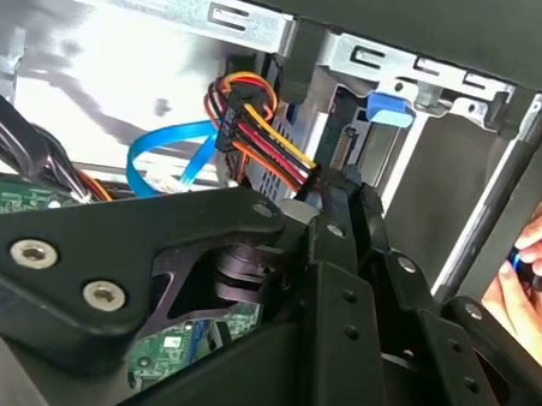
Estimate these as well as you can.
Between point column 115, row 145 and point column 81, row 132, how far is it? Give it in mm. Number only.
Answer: 23
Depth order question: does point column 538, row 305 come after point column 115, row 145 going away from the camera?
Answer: yep
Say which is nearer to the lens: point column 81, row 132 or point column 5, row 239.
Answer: point column 5, row 239
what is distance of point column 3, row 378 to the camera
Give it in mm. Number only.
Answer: 69
